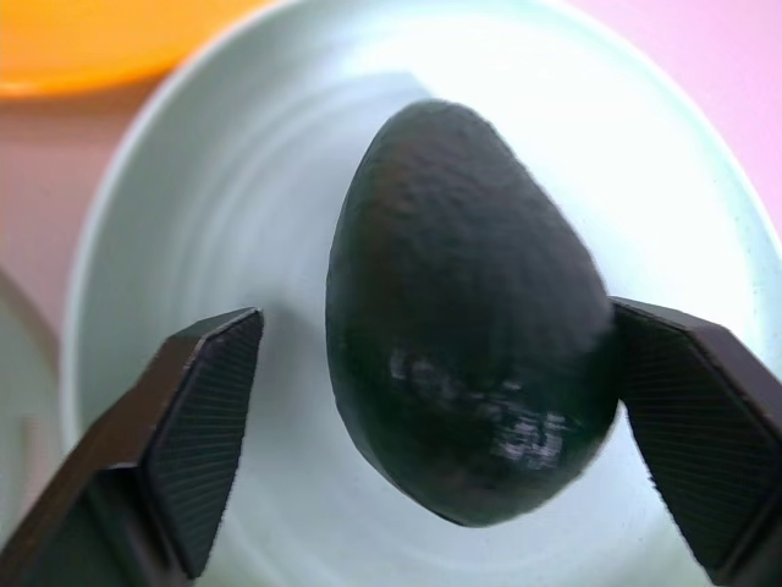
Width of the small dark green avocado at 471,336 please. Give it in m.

The breadth of the small dark green avocado at 471,336 is about 0.055 metres.

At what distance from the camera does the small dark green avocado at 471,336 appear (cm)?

The distance from the camera to the small dark green avocado at 471,336 is 7.3 centimetres.

